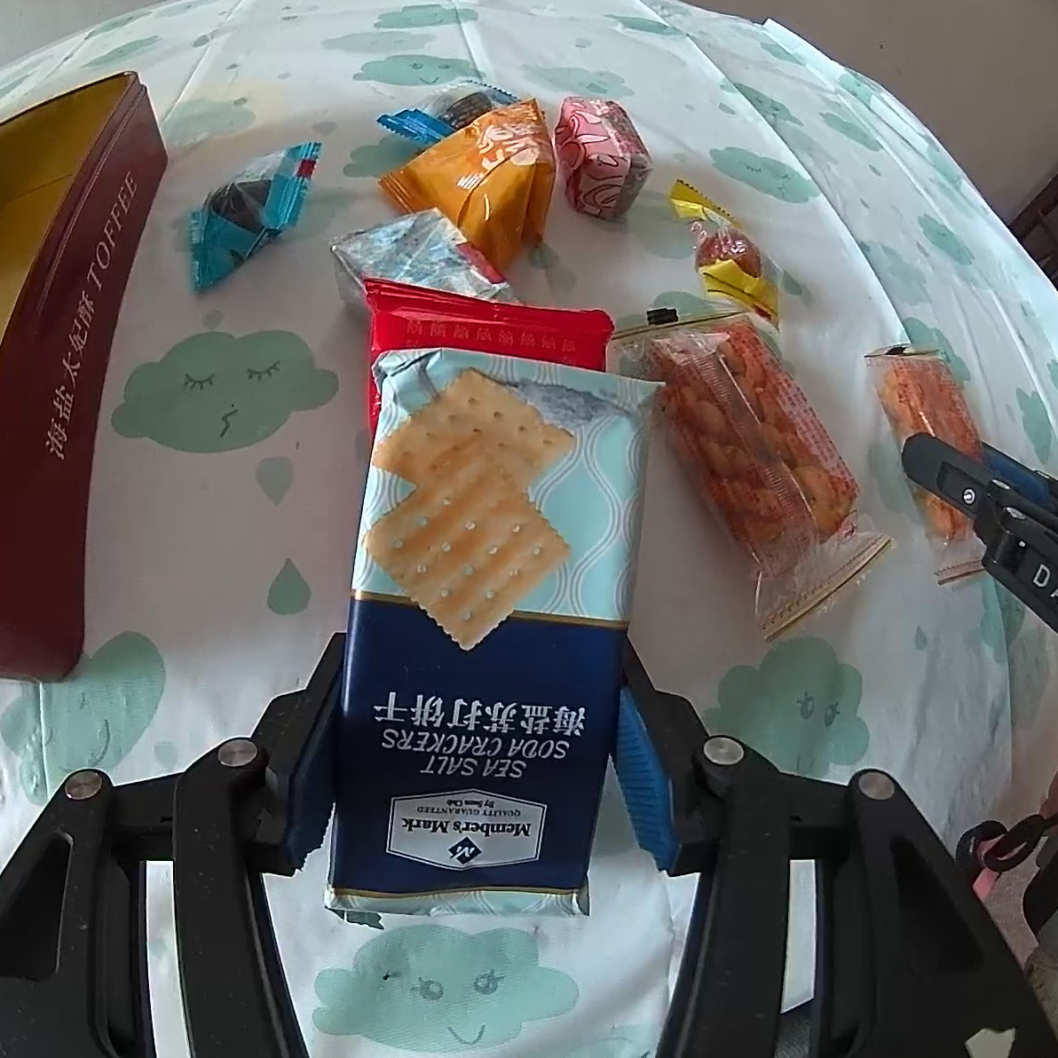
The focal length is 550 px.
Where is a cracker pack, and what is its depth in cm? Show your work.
Location: (501, 507)
Edge pixels: (348, 624), (621, 653)
Span in pixels = sqrt((621 - 348)^2 + (653 - 624)^2) = 275 px
Actual span: about 4.9 cm
Distance from the camera = focal length * actual span / span in pixels = 550 * 4.9 / 275 = 9.8 cm
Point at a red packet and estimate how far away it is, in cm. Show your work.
Location: (407, 319)
Edge pixels: (371, 321), (606, 354)
Span in pixels = sqrt((606 - 371)^2 + (354 - 321)^2) = 237 px
Actual span: about 5.3 cm
Distance from the camera = focal length * actual span / span in pixels = 550 * 5.3 / 237 = 12.3 cm
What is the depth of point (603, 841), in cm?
11.9
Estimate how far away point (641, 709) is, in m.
0.088
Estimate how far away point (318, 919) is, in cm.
10.5
